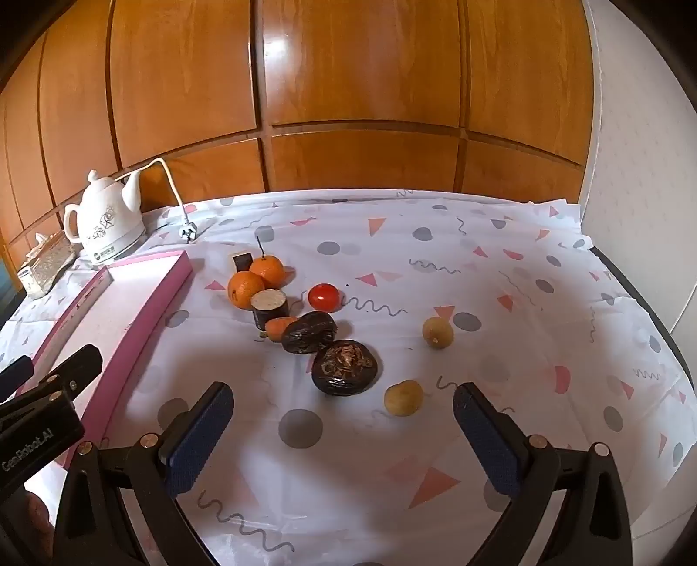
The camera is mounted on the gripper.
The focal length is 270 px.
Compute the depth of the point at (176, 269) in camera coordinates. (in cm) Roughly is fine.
28 cm
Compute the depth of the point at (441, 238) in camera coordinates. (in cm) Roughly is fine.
37 cm
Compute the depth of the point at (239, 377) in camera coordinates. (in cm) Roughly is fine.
20 cm
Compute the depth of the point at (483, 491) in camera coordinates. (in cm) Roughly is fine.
12 cm
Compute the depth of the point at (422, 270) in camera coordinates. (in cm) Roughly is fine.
32 cm
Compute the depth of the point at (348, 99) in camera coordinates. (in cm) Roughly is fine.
38 cm
